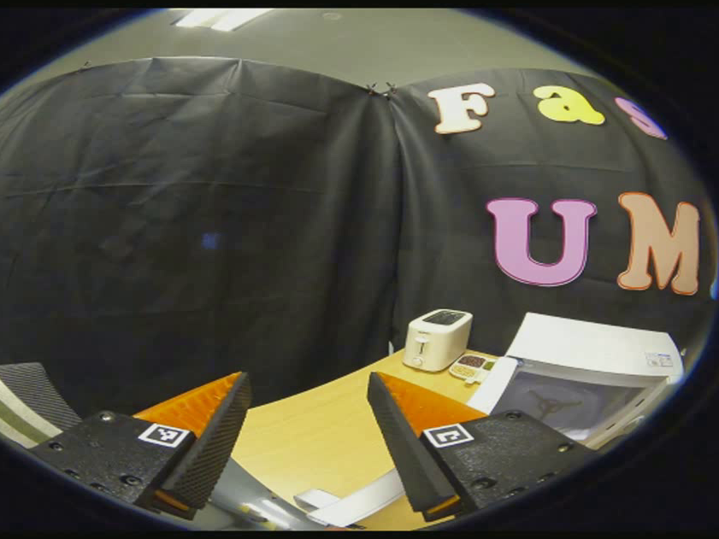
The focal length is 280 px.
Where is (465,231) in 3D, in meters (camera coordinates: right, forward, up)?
(0.340, 0.814, 0.136)

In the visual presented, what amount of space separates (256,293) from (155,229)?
322 mm

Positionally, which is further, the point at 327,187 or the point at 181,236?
the point at 327,187

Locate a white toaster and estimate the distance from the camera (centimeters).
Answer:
(437, 338), 64.8 centimeters

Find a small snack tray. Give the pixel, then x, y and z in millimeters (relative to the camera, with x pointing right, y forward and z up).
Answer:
(471,366), at (329, 684, -302)

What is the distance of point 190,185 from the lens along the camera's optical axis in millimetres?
530

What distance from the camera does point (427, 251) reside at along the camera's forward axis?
2.978 feet

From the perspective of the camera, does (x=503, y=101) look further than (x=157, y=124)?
Yes

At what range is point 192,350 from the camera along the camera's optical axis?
568 millimetres

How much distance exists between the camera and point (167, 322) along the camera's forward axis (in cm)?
52.2

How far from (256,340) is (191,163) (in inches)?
22.08

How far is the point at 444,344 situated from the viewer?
2.130ft

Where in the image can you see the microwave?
(584, 372)

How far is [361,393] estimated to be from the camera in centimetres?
56.6

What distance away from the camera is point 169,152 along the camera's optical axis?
1.579 ft

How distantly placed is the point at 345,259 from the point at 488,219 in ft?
1.562

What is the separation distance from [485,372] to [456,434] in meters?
0.717

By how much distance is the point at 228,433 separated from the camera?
7.9 centimetres

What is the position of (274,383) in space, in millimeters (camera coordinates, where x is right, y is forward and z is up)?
(-246, 730, -395)
